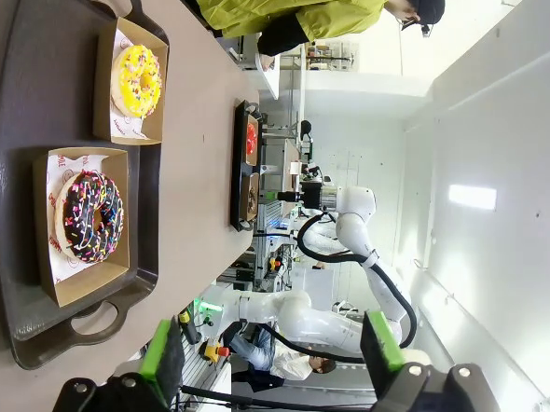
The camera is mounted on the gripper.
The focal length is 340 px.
| depth to the spot at [361, 160] | 4646 millimeters. |
| the spot at [28, 410] compared to the spot at [319, 324], nearer | The spot at [28, 410]. |
| spatial distance the spot at [45, 308] to the spot at [319, 324] | 916 millimeters. |
| lens-to-spot at [152, 69] distance | 390 millimeters. |
